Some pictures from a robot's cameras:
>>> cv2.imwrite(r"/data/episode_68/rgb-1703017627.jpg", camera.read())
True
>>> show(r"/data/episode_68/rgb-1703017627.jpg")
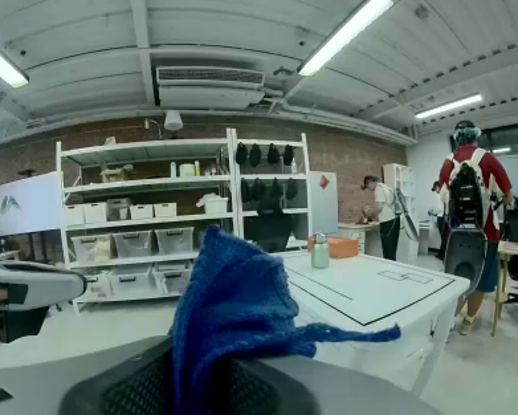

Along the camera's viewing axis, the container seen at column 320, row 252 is 0.83 m out.
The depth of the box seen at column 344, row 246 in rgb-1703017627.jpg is 0.99 m.
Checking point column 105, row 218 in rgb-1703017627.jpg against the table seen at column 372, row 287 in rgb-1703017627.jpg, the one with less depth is the table seen at column 372, row 287 in rgb-1703017627.jpg.
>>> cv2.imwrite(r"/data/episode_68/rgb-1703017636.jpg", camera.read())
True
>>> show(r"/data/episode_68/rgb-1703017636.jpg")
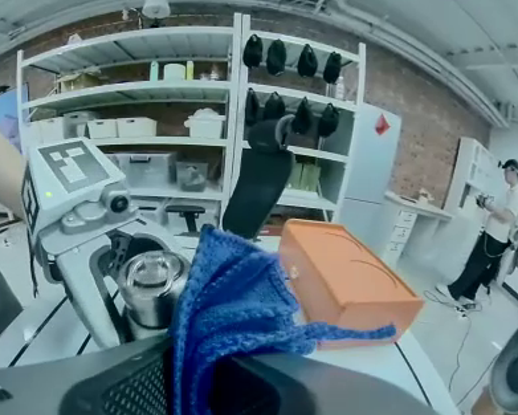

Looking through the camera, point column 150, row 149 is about 1.78 m away.
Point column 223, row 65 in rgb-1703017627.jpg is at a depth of 2.37 m.
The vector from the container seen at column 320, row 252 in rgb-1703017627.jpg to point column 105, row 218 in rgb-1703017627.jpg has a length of 2.06 m.
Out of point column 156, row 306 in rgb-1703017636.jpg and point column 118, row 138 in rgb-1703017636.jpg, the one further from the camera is point column 118, row 138 in rgb-1703017636.jpg.
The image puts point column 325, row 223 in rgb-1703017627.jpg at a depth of 2.87 m.
